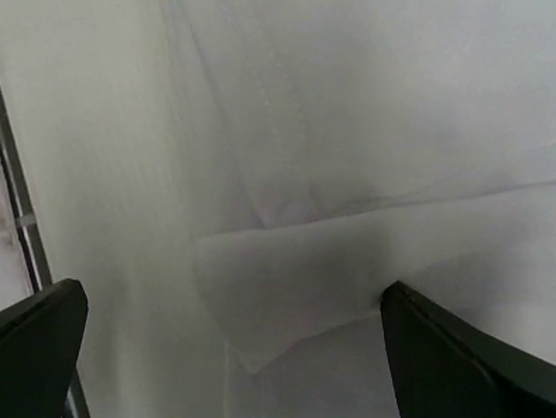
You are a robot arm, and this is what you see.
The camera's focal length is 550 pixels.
Q: How far is the spot at pixel 438,291 located from the white t-shirt at 439,96? (Unit: centimeters)
A: ~5.2 centimeters
Q: Range to the white t-shirt at 439,96? (Unit: centimeters)
A: ~14.4 centimeters
Q: How much distance separates the camera from the spot at pixel 113,336? (Unit: centimeters)
A: ~18.5 centimeters
Q: Please report the distance between the lens and the spot at pixel 438,291. (Unit: centimeters)
A: ~15.1 centimeters
Q: what is distance between the spot at pixel 98,379 and the spot at pixel 364,205
(Unit: centimeters)
A: ~11.2 centimeters
Q: Please report how much more distance separates the camera from the spot at pixel 9,69 than from the spot at pixel 364,205. (Unit: centimeters)
A: ~2.7 centimeters
Q: If I'm looking through this camera, how far away is the spot at pixel 98,379? (Unit: centimeters)
A: ~18.9 centimeters
